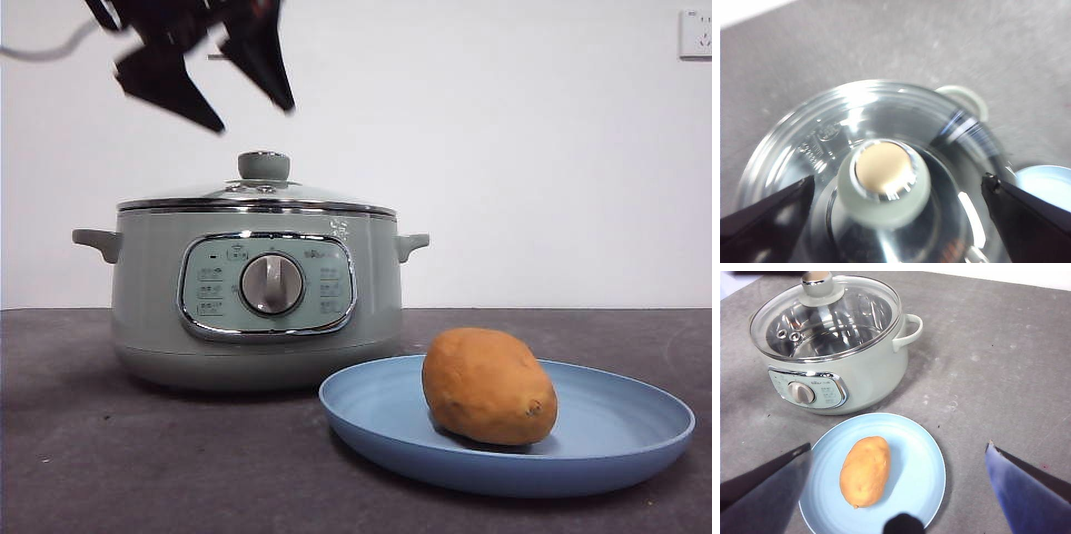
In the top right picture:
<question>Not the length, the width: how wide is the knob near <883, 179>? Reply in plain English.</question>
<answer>Around 3.8 cm, I'd say.</answer>
